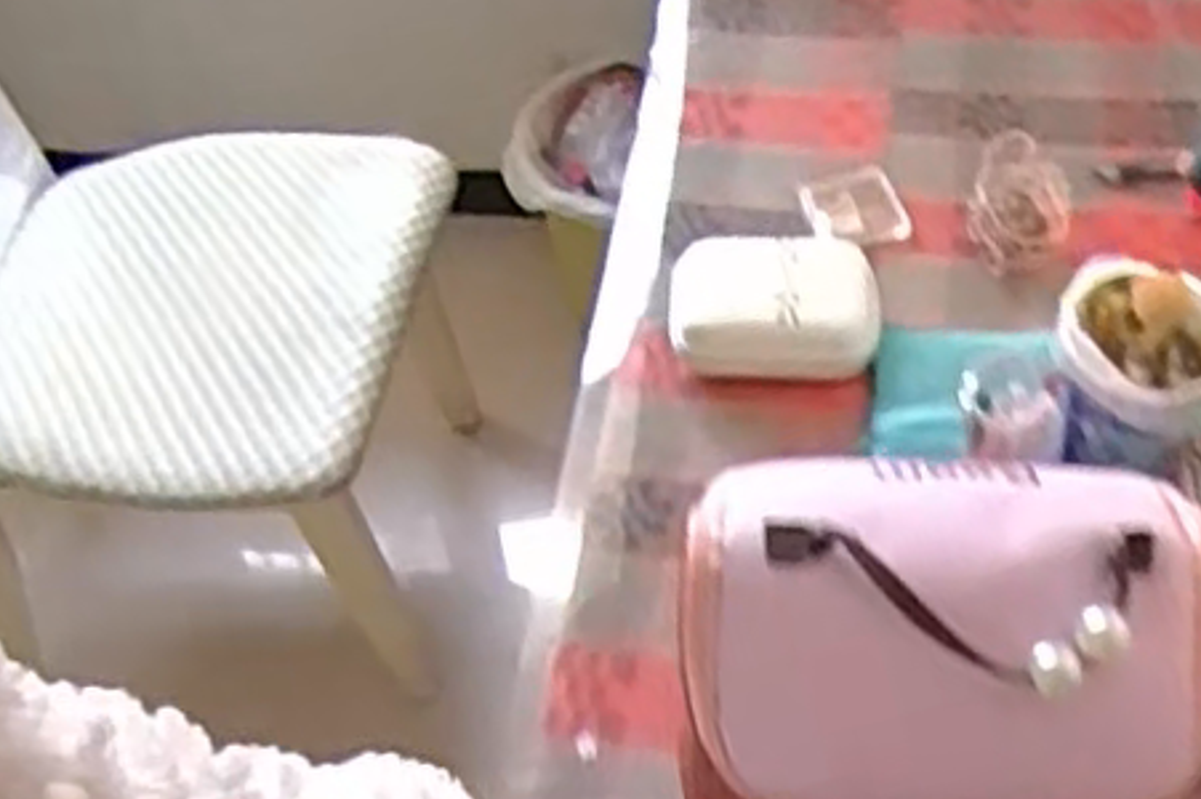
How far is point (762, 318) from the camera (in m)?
0.97
